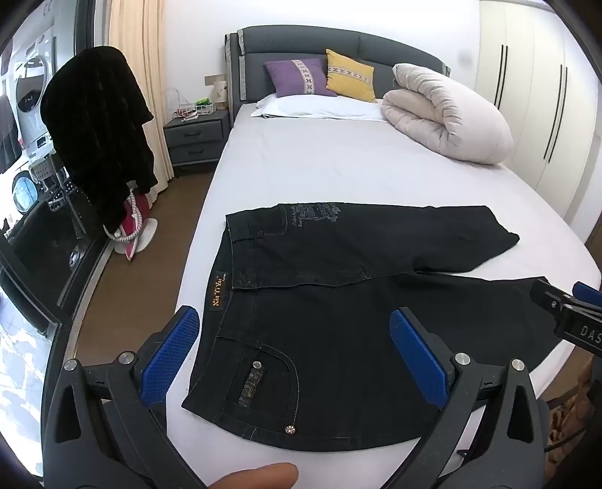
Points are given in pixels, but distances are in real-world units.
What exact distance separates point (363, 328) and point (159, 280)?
116.8cm

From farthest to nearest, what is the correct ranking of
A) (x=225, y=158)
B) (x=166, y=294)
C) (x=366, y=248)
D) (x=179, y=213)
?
(x=179, y=213), (x=166, y=294), (x=225, y=158), (x=366, y=248)

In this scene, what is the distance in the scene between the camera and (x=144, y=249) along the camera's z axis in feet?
4.108

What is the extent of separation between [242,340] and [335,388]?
0.136 m

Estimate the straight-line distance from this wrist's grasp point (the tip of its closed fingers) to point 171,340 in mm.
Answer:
74

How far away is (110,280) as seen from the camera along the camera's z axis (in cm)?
106.3

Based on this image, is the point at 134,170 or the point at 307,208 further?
the point at 134,170

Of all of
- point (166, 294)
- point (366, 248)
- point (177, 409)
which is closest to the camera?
point (177, 409)

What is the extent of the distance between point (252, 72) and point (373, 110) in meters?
0.955

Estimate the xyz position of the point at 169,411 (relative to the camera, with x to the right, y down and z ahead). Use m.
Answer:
(-0.166, 0.208, 0.205)

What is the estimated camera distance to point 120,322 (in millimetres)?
880

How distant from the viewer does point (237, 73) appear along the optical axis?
4.642 feet

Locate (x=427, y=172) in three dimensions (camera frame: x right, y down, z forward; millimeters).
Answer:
(475, -276, 748)

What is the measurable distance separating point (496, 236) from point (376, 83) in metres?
1.685

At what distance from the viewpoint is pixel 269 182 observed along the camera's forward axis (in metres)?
0.607

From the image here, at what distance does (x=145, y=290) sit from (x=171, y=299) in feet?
0.646

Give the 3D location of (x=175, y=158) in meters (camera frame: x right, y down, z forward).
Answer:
(-0.991, -0.694, 1.569)

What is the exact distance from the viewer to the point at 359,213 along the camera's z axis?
49.9 centimetres

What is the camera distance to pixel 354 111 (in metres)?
1.289

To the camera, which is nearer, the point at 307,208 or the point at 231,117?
the point at 307,208

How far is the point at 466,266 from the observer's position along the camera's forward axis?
393 millimetres

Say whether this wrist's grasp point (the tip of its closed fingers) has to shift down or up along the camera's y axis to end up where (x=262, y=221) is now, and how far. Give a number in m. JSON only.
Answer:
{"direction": "up", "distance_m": 0.086}

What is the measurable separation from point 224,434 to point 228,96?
202.4 centimetres

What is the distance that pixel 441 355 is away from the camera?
0.219ft

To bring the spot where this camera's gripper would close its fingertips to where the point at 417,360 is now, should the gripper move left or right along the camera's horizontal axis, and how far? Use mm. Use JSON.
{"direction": "right", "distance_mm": 47}

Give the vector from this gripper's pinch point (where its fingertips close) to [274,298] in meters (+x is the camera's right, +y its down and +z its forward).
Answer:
(-0.039, 0.043, 0.211)
